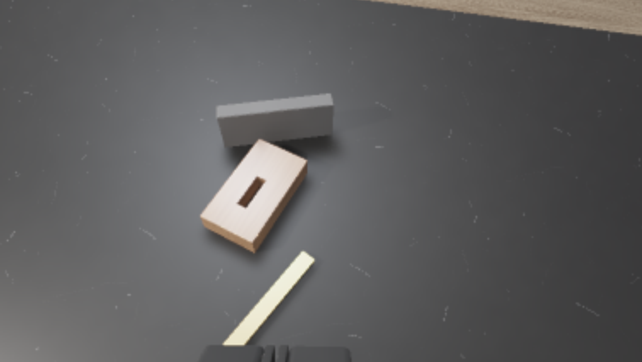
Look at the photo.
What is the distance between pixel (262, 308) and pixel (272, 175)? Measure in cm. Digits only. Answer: 11.1
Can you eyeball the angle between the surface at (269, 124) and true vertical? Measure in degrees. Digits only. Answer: 0
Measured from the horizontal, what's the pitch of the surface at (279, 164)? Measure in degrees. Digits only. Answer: 0
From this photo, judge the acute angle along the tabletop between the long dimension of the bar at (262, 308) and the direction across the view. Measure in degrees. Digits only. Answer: 52
